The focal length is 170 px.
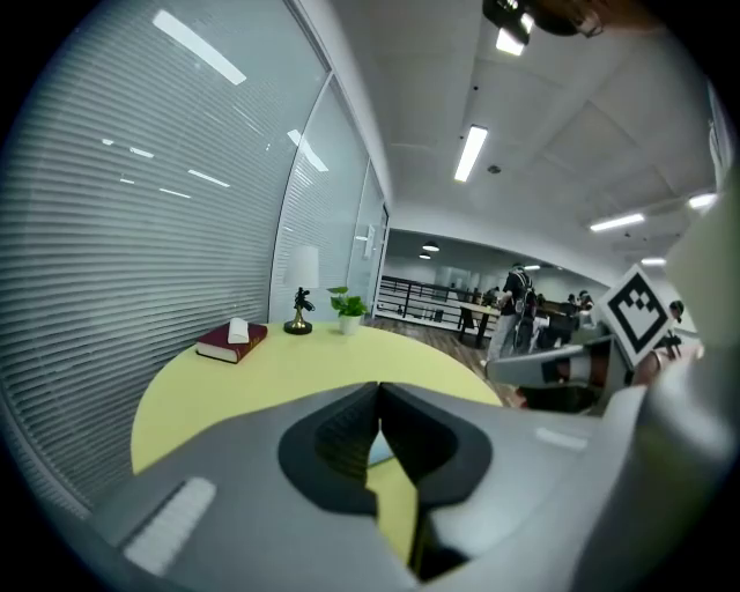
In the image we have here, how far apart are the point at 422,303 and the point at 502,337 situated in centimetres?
237.3

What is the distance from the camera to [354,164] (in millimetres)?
1443

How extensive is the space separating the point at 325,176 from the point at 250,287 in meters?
0.900

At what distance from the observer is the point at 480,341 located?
298.2 cm

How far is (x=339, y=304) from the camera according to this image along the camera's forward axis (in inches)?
32.17

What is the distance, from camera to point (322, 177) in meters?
1.023

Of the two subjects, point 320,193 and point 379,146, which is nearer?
point 320,193

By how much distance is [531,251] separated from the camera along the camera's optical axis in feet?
10.183

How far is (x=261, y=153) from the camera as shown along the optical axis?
54.6cm

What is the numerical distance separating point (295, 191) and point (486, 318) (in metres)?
3.431

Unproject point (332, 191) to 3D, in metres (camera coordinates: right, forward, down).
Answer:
(-0.317, 1.200, -0.800)

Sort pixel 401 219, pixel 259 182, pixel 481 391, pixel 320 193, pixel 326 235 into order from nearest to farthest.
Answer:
pixel 481 391, pixel 259 182, pixel 320 193, pixel 326 235, pixel 401 219

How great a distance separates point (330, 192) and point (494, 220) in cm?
375.3

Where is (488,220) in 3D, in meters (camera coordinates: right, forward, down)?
(2.536, 3.285, -1.675)

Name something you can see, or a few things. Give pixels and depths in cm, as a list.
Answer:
- umbrella (378, 450): 23.2 cm

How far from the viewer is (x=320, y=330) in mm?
823

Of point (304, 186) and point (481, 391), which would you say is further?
point (304, 186)

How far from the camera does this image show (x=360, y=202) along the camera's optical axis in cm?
183.3
